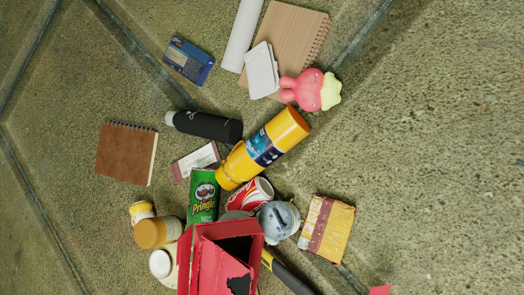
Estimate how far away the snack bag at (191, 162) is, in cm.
96.3
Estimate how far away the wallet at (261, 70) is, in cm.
85.2
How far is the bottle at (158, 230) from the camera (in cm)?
89.6
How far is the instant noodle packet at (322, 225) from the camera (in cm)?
76.4
